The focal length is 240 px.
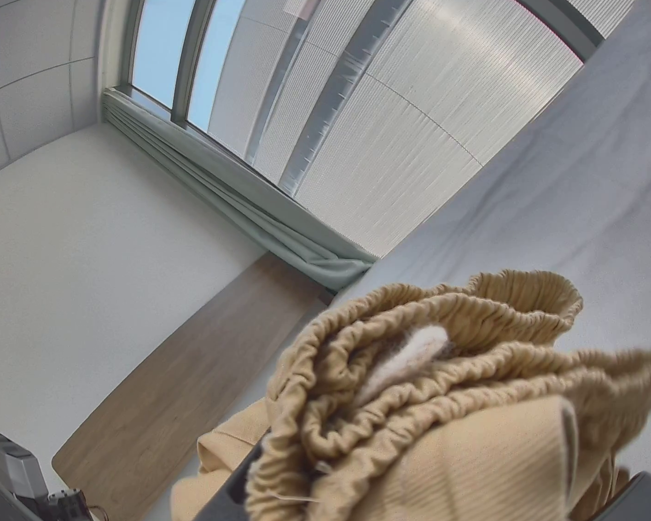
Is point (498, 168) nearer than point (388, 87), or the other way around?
point (498, 168)

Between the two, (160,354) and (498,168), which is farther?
(160,354)

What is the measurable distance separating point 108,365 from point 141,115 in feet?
5.13

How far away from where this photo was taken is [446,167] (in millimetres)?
869

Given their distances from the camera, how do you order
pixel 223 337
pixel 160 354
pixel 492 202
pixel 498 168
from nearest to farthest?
pixel 492 202
pixel 498 168
pixel 160 354
pixel 223 337

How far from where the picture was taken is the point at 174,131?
1202 millimetres

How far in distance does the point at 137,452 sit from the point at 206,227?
1.16 m

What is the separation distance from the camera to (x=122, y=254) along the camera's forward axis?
973mm

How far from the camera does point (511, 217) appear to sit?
0.33 meters

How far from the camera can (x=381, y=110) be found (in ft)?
2.85

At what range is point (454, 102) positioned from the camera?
74.5 cm

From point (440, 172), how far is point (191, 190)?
1425 millimetres

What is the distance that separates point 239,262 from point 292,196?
45.6 cm

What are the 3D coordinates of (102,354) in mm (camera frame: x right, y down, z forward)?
(-906, 354, 681)

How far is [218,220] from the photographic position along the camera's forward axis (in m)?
1.37

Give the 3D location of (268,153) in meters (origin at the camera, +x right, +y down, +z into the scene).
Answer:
(-0.289, -0.563, 1.184)

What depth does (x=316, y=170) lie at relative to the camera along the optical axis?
1.11 m

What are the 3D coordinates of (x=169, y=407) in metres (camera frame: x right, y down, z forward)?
(-0.581, 0.535, 0.676)

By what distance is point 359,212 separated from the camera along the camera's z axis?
1.12 metres

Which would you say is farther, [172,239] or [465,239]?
[172,239]

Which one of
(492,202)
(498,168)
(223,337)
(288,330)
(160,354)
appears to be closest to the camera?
(492,202)

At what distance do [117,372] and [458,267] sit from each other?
1.16 meters

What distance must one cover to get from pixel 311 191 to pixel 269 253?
0.43m
